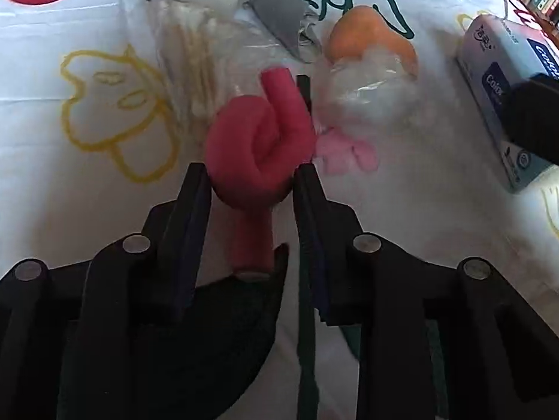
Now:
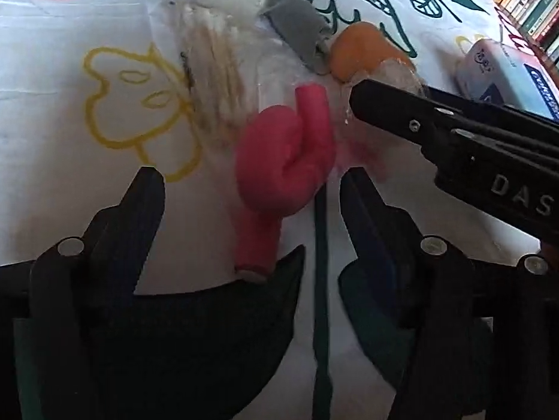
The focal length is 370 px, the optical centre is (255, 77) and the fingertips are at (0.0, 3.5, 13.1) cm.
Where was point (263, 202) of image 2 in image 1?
[238, 197]
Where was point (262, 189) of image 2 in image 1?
[235, 185]
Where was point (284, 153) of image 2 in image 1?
[257, 145]
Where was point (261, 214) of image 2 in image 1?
[242, 209]
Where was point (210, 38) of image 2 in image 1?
[183, 33]
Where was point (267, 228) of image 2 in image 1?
[255, 223]
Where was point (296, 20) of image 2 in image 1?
[279, 8]
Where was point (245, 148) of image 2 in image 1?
[215, 143]
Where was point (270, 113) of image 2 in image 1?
[238, 105]
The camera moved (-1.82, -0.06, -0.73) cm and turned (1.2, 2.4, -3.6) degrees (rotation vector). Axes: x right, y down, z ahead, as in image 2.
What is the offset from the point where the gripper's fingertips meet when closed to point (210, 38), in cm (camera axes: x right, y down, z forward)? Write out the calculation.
In image 1: (183, 33)
Lens distortion: small
With the camera's turn undone = (183, 33) rotated by (-1.2, -2.4, 3.6) degrees = (170, 36)
Disparity in x = 170 - 210 = -40 px
Pixels from centre = 170 - 255 = -85 px
Depth = (focal length · move right - pixels from centre · move ahead) / disparity = (370 · (-1.82) - (-85) · (-0.73)) / (-40) = (-673.4 - 62.05) / (-40) = -735.45 / (-40) = 18.4 cm
Right of the camera = (x - centre x) · depth / focal length = (210 - 255) · 18.4 / 370 = -2.2 cm
Down from the camera = (y - centre y) · depth / focal length = (38 - 77) · 18.4 / 370 = -1.9 cm
From the fingertips = (right, down, depth) - fingertips = (-2.2, -1.9, 18.4) - (0.0, 3.5, 13.1) = (-2.2, -5.4, 5.3) cm
Is that point where the fingertips would close? no
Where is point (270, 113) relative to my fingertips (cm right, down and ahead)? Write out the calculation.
In image 1: (238, 105)
Lens distortion: small
With the camera's turn undone = (238, 105) rotated by (-1.2, -2.4, 3.6) degrees = (220, 111)
Disparity in x = 220 - 270 = -50 px
Pixels from centre = 220 - 255 = -35 px
Depth = (focal length · move right - pixels from centre · move ahead) / disparity = (370 · (-1.82) - (-35) · (-0.73)) / (-50) = (-673.4 - 25.55) / (-50) = -698.95 / (-50) = 14.0 cm
Right of the camera = (x - centre x) · depth / focal length = (270 - 255) · 14.0 / 370 = 0.6 cm
Down from the camera = (y - centre y) · depth / focal length = (113 - 77) · 14.0 / 370 = 1.4 cm
From the fingertips = (right, down, depth) - fingertips = (0.6, 1.4, 14.0) - (0.0, 3.5, 13.1) = (0.6, -2.1, 0.9) cm
Is that point where the fingertips would close? no
